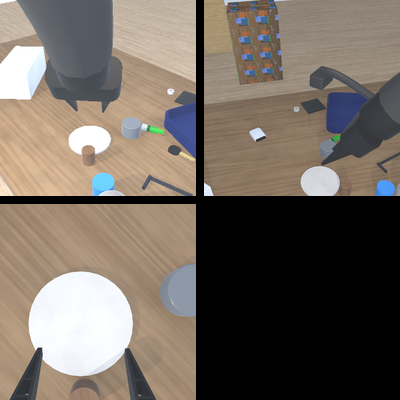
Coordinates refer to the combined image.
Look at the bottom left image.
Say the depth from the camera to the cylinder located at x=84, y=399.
The camera depth at the cylinder located at x=84, y=399 is 8.9 inches.

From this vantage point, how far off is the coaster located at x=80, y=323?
From where the picture was taken, the coaster located at x=80, y=323 is about 10.1 inches away.

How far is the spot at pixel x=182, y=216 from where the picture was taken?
The distance from the camera to the spot at pixel x=182, y=216 is 10.5 inches.

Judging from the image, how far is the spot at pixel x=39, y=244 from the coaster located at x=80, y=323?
The 3D distance between the spot at pixel x=39, y=244 and the coaster located at x=80, y=323 comes to 3.1 inches.

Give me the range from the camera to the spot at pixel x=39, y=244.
The estimated depth of the spot at pixel x=39, y=244 from the camera is 10.3 inches.

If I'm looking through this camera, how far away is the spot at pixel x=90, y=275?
The z-distance from the camera to the spot at pixel x=90, y=275 is 10.1 inches.

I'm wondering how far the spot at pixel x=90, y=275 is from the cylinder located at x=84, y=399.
The distance separating the cylinder located at x=84, y=399 and the spot at pixel x=90, y=275 is roughly 4.1 inches.

